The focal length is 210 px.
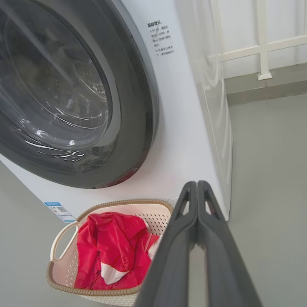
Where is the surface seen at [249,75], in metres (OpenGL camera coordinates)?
(0.610, 0.504, -1.294)

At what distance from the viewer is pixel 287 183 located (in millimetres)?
619

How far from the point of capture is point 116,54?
0.34 meters

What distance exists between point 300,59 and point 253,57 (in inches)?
11.03

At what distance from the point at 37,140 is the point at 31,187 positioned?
23.4 cm

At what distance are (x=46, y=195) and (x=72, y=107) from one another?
1.239 ft

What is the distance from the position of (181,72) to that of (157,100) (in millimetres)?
66

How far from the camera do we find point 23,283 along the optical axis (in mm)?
705

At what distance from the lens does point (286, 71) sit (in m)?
1.16

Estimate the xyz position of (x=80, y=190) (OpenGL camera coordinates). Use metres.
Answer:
(-0.219, -0.115, -0.666)

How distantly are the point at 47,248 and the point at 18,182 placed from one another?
2.334ft

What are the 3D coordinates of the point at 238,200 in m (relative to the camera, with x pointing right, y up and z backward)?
(0.277, -0.153, -0.640)

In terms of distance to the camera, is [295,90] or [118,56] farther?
[295,90]

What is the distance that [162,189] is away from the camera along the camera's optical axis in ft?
1.82

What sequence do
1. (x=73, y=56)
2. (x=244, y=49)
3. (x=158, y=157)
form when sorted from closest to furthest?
1. (x=73, y=56)
2. (x=158, y=157)
3. (x=244, y=49)

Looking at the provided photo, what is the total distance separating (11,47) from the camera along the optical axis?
46.4cm

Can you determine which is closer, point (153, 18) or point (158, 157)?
point (153, 18)

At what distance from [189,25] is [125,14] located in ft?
0.34

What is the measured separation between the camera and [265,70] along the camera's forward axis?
3.934 ft

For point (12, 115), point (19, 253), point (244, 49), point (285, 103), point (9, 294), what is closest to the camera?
point (12, 115)

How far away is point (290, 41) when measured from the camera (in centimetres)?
108.4

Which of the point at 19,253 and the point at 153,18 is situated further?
the point at 19,253

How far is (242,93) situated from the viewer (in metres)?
1.16
